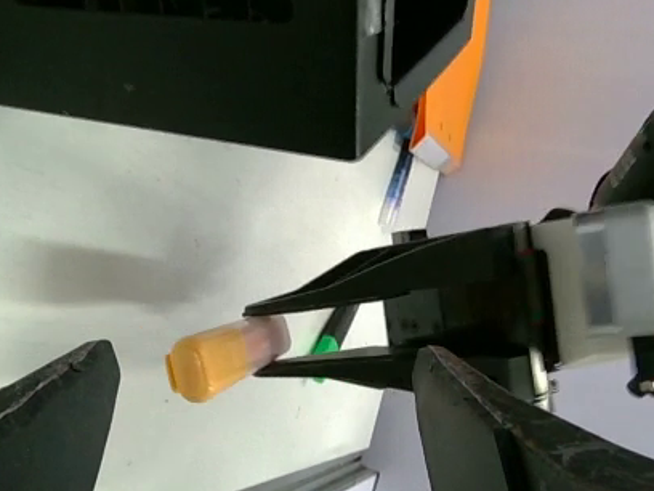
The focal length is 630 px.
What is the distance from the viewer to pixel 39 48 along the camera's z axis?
16.4 cm

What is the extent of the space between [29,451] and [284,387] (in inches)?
15.92

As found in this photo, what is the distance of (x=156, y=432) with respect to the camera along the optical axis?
328mm

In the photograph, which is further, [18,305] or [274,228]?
[274,228]

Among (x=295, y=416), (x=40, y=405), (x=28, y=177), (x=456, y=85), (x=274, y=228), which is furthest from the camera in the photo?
(x=456, y=85)

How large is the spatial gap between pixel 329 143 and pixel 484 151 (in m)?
0.822

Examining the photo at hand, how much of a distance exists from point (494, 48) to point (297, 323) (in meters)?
0.640

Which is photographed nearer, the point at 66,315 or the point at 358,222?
the point at 66,315

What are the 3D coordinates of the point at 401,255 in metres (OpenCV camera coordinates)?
(0.031, 0.005, 0.271)

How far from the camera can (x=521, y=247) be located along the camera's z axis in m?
0.255

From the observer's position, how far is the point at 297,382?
0.516 meters

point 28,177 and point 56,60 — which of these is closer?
point 56,60

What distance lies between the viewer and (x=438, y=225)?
927mm

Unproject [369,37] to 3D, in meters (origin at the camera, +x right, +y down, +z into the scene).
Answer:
(0.009, -0.043, 0.133)

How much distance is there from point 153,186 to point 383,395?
0.673 metres

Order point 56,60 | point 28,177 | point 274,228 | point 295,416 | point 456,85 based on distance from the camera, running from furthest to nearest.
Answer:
point 456,85, point 295,416, point 274,228, point 28,177, point 56,60

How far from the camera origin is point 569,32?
0.929 meters

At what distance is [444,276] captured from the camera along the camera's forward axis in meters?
0.261

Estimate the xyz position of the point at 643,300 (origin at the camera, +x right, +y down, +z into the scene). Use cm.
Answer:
(10.0, 1.8, 20.4)

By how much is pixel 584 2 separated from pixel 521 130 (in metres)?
0.202

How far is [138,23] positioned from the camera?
5.78 inches

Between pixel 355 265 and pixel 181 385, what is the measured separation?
136mm

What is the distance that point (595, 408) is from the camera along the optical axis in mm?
819
